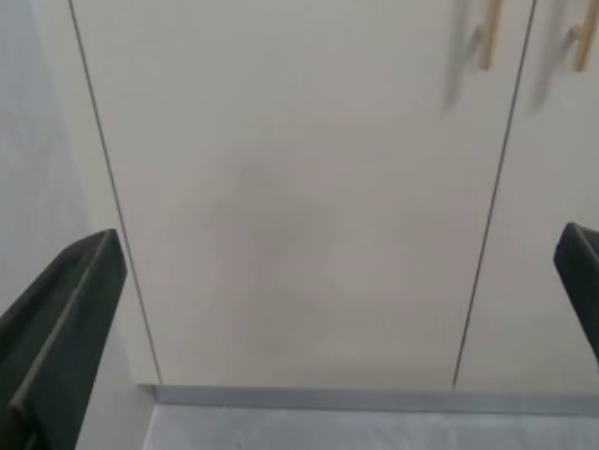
I want to know how far the spot at pixel (245, 143) is from the spot at pixel (117, 170). Use mm. Roughly is fine.
135 millimetres.
Now find how far the spot at pixel (198, 108) is from the spot at pixel (339, 103). Use mm. Roughly is fine.
133 millimetres.
Give the depth of the spot at pixel (173, 162) relative to the camera. Use mm. Roughly is fine.
595 millimetres.
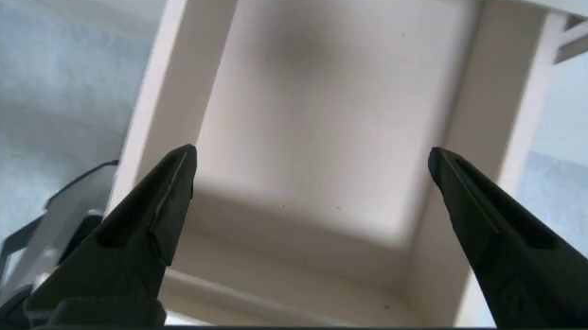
I want to know how far the spot at pixel (444, 260) is from the spot at pixel (529, 197). Use mm. Roughly is fine.
571 millimetres.
Now find how far the spot at pixel (392, 157) is from the spot at pixel (313, 8). Use mm. Roughly is fine.
220 millimetres.
Give the depth of the spot at pixel (313, 8) relative to the camera. Use mm. Roughly is fine.
401 millimetres.
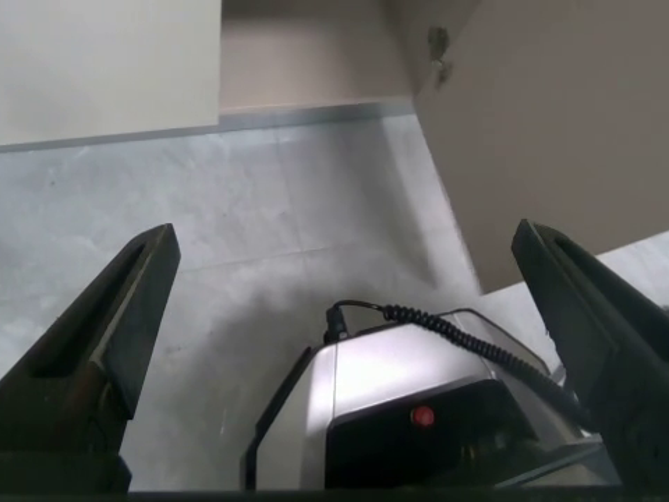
I want to know how far the spot at pixel (99, 247) is from the spot at pixel (505, 283). Use mm. Roughly is fine.
709 millimetres.
Now find how far the spot at pixel (181, 133) is from the spot at pixel (147, 176). Use mm. Roughly is fine.
107 millimetres.
Give the depth of the spot at pixel (278, 283) relative to the camera. Use mm. Roughly is fine.
828 millimetres.
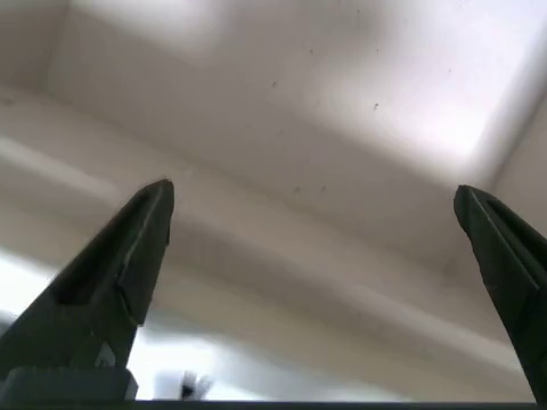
I want to know how far the spot at pixel (254, 38) is from the spot at pixel (367, 195). Use mm. Roughly is fine.
138 millimetres.
Now find how far the spot at pixel (82, 50) is from the spot at pixel (30, 52). Use mm. Roughly is fine.
31 millimetres.
Give the depth of the spot at pixel (82, 50) relative to the camera. Use mm. Roughly is fine.
255 millimetres.
